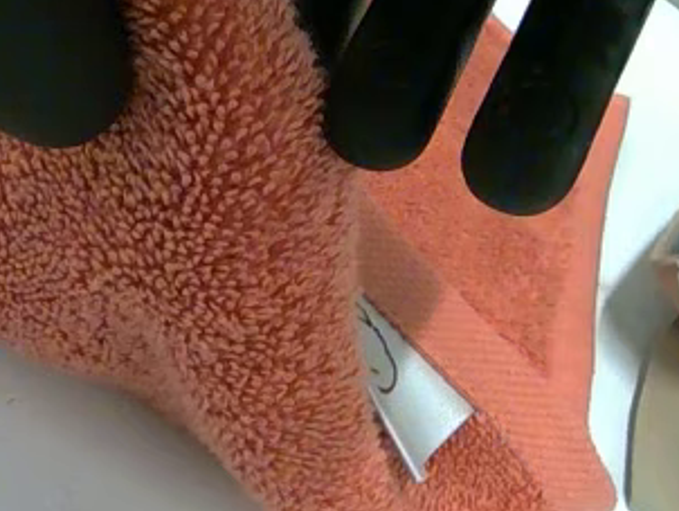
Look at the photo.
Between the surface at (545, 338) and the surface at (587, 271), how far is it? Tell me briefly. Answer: I'd say 4.4 centimeters.
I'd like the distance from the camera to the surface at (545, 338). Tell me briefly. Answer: I'd estimate 26.5 centimeters.
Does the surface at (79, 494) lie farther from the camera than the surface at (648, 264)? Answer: no
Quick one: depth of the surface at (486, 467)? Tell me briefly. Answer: The camera is 20.3 centimeters from the surface at (486, 467).
